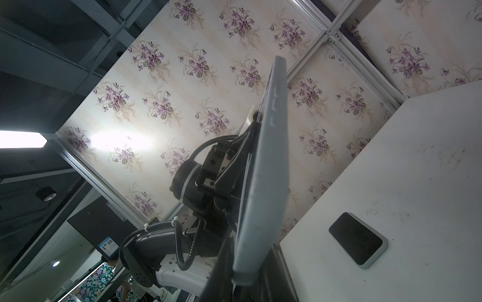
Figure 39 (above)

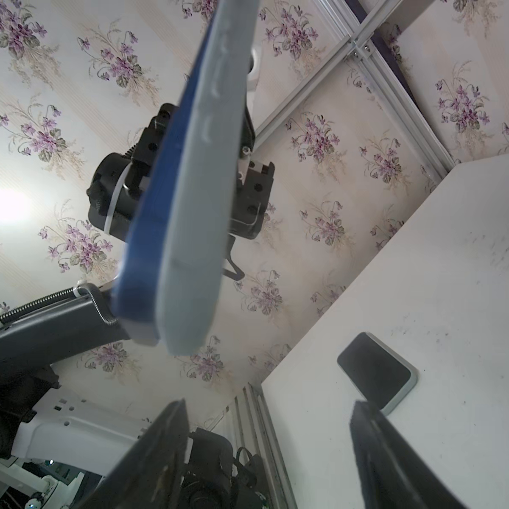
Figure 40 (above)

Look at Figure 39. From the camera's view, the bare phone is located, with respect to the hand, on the right.
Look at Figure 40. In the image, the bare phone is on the right.
